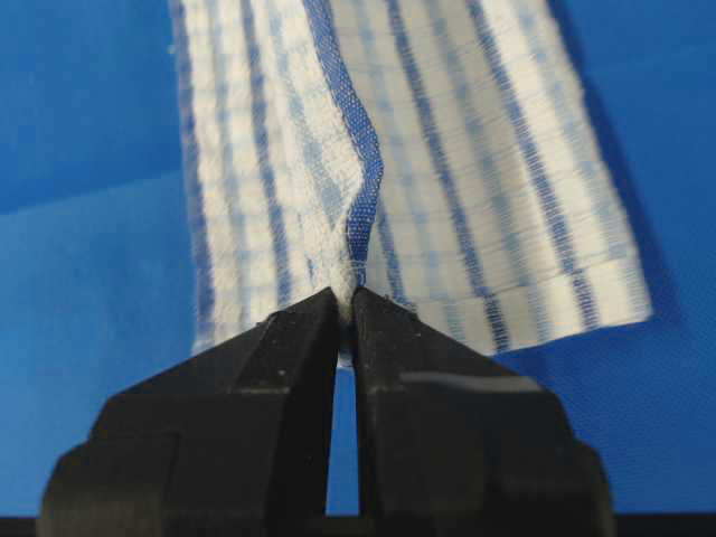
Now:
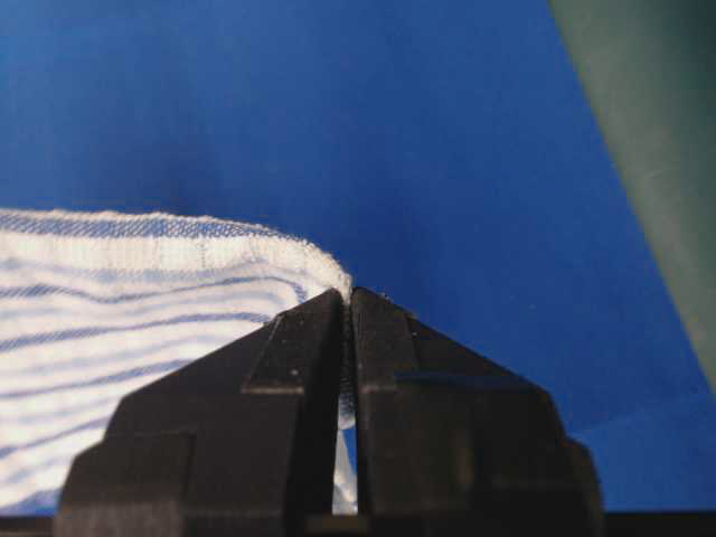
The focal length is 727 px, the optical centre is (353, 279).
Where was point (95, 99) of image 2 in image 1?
out of view
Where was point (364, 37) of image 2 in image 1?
out of view
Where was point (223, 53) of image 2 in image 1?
out of view
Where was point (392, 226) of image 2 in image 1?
out of view
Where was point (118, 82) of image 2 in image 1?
out of view
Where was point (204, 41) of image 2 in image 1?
out of view
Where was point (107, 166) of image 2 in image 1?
out of view
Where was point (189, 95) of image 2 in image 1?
out of view
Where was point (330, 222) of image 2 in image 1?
out of view
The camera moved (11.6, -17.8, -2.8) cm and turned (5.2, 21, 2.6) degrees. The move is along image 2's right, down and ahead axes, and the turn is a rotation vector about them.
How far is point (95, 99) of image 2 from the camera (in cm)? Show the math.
Match in image 1: out of view, so can't triangulate
Depth by eye: about 35.8 cm
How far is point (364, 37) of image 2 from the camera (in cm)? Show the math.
Match in image 1: out of view, so can't triangulate
Depth by eye: about 38.7 cm
